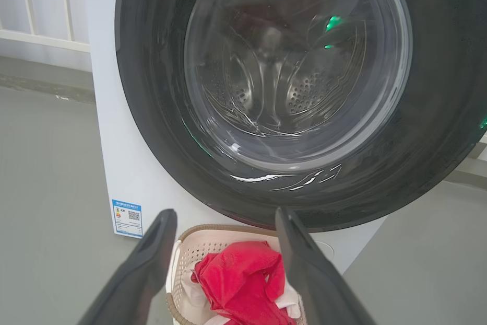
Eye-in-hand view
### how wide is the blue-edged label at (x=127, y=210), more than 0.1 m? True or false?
False.

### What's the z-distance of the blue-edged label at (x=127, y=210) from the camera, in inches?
Around 22.1 in.

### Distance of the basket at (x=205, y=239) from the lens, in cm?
Around 54.5 cm.

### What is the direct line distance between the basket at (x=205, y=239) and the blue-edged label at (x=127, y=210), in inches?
Around 7.4 in.

